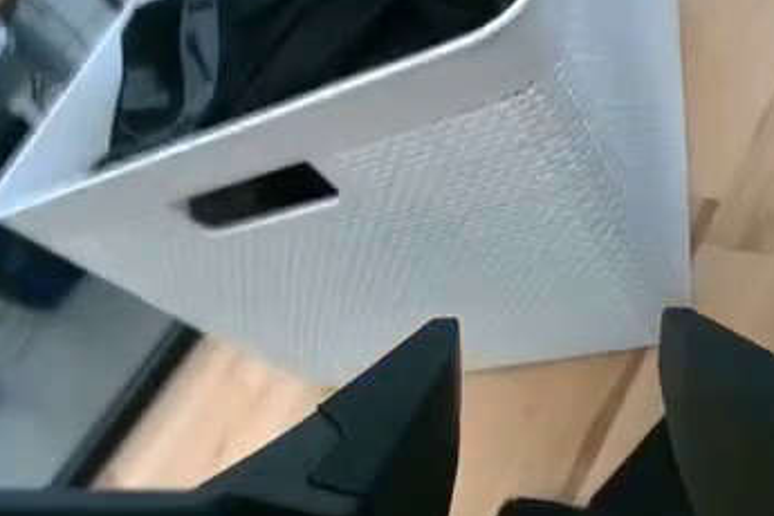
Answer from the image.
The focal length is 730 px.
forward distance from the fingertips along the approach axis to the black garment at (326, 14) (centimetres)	22
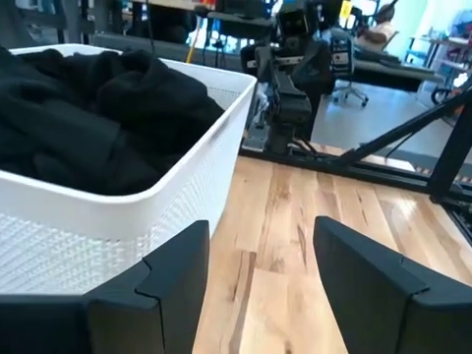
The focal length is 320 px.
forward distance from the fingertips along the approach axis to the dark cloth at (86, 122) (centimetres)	16
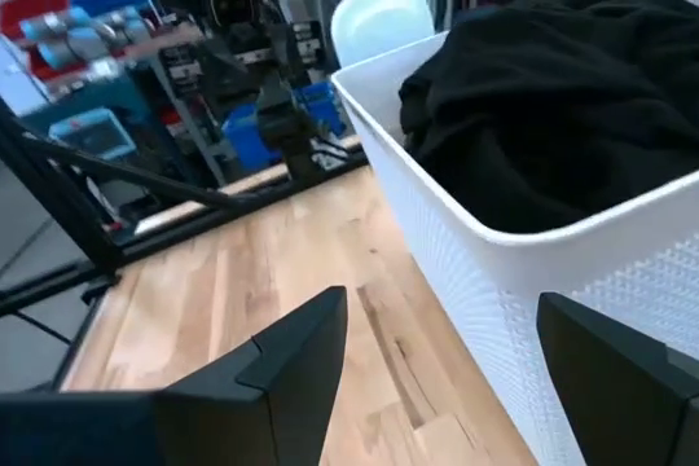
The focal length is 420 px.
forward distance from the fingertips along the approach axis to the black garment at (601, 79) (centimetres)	13
